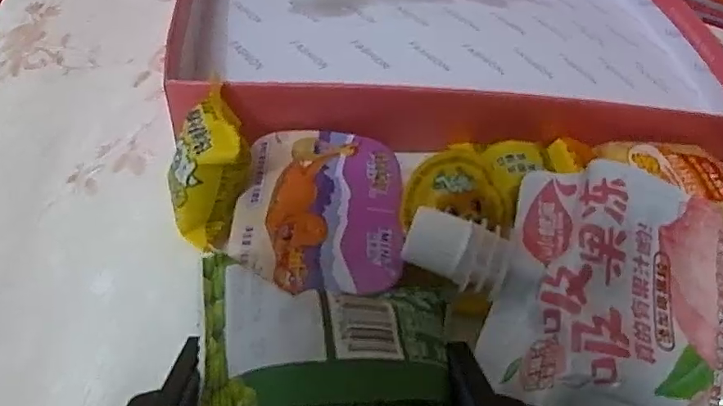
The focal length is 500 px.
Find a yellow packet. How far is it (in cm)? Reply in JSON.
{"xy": [205, 170], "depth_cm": 12.6}
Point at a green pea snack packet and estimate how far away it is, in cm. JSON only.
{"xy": [320, 399], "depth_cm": 8.8}
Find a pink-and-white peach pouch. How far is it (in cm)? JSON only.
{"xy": [615, 285], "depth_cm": 10.9}
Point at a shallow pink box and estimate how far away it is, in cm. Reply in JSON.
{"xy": [467, 105], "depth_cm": 15.6}
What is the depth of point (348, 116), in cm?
15.8
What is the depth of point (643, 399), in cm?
9.2
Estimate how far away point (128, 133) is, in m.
0.175
